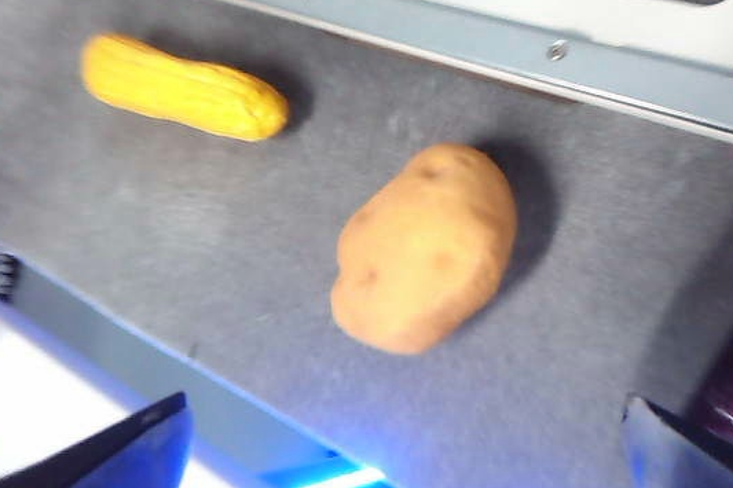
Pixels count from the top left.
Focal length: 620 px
Q1. If this image were rotated 180 degrees, which side of the yellow corn cob would the gripper be on, left or right?
A) left B) right
A1. A)

Q2. If the gripper moved right, as seen from its wrist camera, would that carry it toward the yellow corn cob?
A) no B) yes
A2. A)

